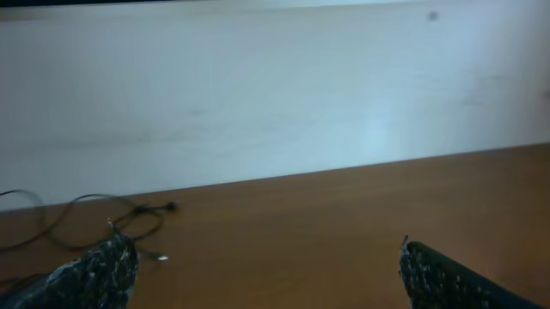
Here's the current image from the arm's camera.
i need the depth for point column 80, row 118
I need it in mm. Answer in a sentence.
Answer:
Point column 80, row 118 has a depth from the camera of 555 mm.
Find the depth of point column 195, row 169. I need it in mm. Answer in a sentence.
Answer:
The camera sees point column 195, row 169 at a depth of 631 mm.
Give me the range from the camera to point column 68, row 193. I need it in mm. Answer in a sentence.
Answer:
The z-distance from the camera to point column 68, row 193 is 600 mm.
